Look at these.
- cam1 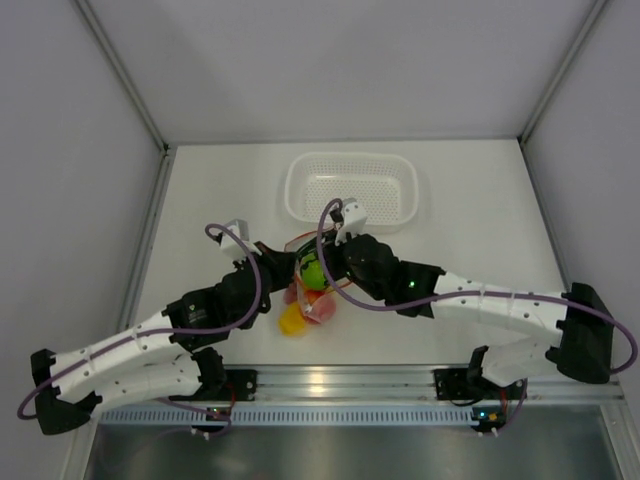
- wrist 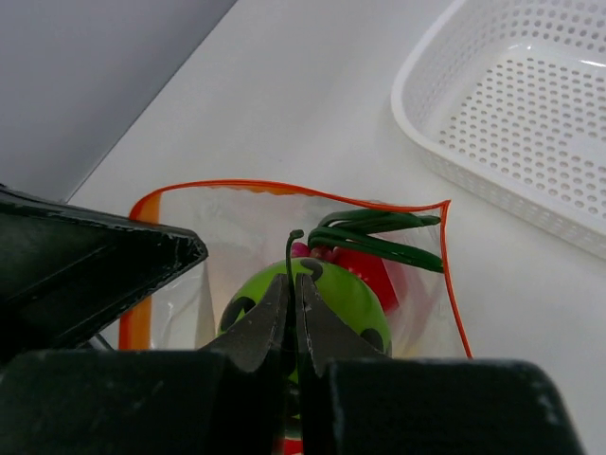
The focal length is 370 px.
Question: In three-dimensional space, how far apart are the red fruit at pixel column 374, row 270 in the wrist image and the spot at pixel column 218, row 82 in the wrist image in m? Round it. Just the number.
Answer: 0.40

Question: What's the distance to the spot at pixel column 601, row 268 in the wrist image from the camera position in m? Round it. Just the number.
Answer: 0.32

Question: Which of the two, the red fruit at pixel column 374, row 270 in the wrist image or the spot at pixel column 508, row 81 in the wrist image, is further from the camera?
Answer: spot at pixel column 508, row 81 in the wrist image

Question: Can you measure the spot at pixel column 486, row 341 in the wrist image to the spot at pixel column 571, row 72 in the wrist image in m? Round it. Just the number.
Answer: 0.30

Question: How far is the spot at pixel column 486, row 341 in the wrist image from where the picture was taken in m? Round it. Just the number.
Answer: 0.33

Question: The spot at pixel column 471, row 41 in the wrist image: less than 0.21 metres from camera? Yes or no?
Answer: No

